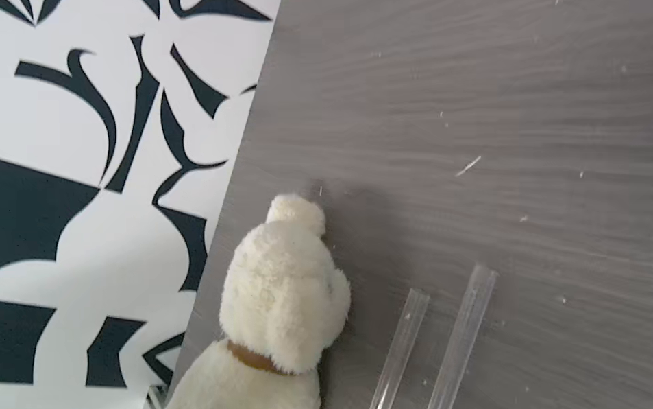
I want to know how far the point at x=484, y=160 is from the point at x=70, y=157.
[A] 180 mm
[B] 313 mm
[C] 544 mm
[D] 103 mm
C
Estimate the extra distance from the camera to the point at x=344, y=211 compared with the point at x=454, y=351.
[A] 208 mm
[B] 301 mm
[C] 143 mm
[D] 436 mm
C
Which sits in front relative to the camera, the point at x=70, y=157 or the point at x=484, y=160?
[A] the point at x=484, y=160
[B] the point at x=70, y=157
A
